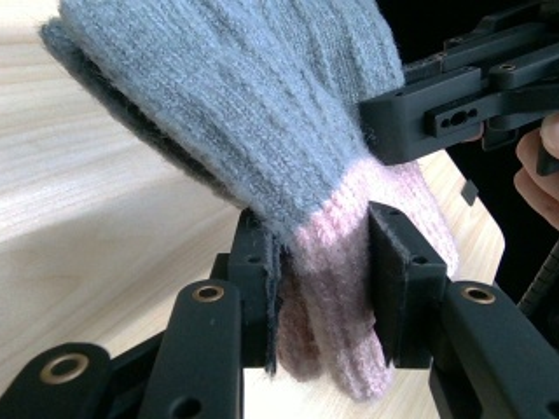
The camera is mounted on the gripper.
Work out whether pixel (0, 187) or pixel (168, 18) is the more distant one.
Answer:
Checking pixel (0, 187) against pixel (168, 18), the farther from the camera turns out to be pixel (0, 187).
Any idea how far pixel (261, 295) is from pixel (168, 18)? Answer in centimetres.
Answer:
distance from pixel (261, 295) to pixel (168, 18) is roughly 6.2 cm
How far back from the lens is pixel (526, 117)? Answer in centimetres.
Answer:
The distance between the camera and pixel (526, 117) comes out to 12.7 cm.
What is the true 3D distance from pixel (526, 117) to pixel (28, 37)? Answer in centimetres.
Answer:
The segment joining pixel (526, 117) and pixel (28, 37) has a length of 25.7 cm.
